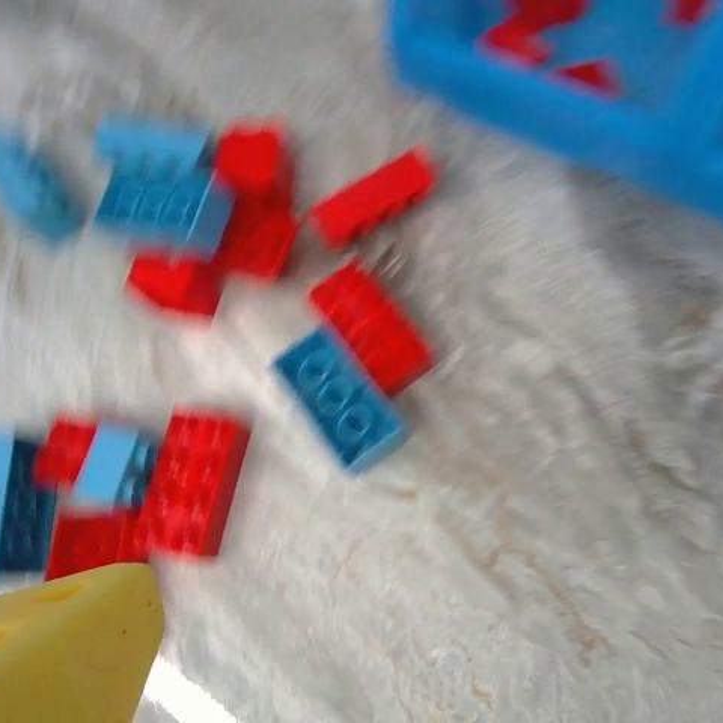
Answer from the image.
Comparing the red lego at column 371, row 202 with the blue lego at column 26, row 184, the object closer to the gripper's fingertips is the red lego.
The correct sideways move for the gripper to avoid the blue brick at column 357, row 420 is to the right.
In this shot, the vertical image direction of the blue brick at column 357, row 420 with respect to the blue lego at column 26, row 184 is down.
